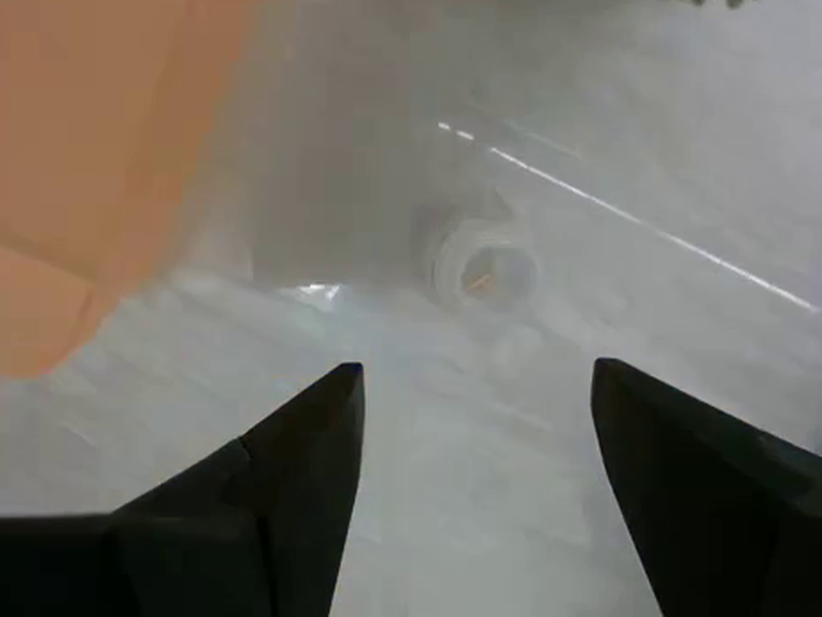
Input: How far off is the small bottle at (480, 259) from the hand's fingertips?
Output: 0.11m
